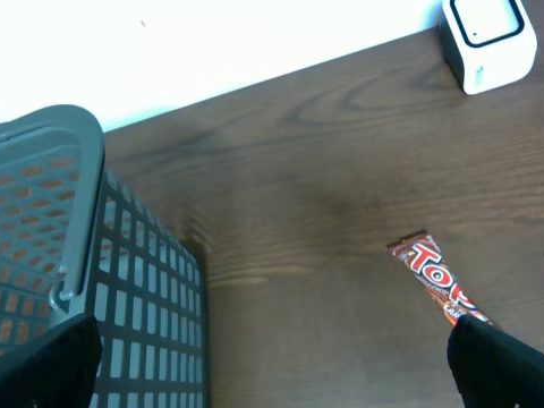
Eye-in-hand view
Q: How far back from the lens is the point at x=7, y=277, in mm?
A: Somewhere near 471 mm.
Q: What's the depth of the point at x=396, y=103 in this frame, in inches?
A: About 21.7 in from the camera.
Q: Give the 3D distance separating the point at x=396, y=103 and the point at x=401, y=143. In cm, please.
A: Around 7.3 cm.
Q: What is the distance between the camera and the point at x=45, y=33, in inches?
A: It's about 21.6 in away.
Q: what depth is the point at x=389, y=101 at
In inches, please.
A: Its depth is about 21.9 in.
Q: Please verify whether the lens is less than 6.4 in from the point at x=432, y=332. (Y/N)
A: N
